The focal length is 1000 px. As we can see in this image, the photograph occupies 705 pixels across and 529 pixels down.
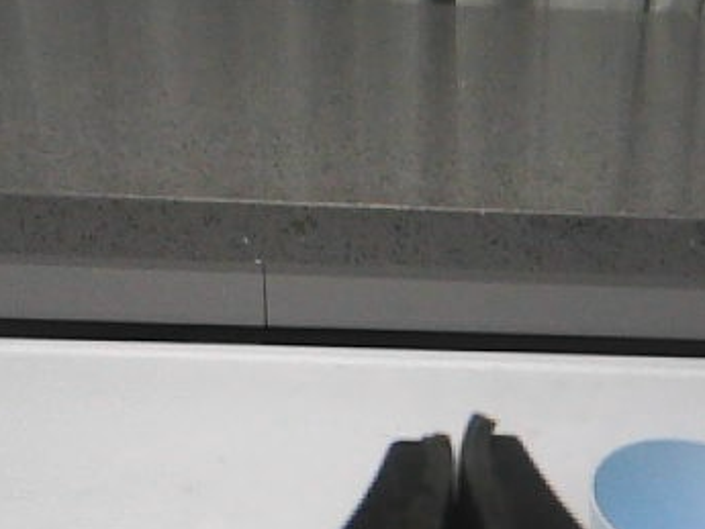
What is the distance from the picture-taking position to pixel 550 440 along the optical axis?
0.523 m

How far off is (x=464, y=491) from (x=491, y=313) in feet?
1.618

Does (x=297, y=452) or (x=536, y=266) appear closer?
(x=297, y=452)

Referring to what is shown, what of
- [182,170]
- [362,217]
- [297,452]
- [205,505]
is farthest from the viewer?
[182,170]

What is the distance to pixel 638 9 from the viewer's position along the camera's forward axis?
110.6 cm

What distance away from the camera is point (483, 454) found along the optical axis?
116 mm

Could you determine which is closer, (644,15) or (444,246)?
(444,246)

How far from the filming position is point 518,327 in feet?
1.988

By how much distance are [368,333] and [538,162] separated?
0.153 metres

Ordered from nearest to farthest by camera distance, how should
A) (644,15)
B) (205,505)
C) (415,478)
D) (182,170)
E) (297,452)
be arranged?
(415,478), (205,505), (297,452), (182,170), (644,15)

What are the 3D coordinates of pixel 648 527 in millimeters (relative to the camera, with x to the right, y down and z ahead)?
(121, 108, 400)

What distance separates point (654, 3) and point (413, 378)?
28.08 inches

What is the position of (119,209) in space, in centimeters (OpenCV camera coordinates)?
(-12.9, -3.1, 57.9)

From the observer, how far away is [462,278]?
1.937 ft

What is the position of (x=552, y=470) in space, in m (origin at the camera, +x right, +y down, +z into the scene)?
(0.101, 0.105, 0.500)

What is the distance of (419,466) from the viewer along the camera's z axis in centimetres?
11.6

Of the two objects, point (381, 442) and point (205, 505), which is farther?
point (381, 442)

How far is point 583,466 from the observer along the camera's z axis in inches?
19.70

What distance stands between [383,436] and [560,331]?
0.473ft

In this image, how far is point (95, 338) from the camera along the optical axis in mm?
626

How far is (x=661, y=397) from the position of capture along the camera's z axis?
0.557m

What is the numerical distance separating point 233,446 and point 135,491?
5.4 centimetres

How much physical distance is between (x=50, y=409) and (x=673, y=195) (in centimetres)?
36.8
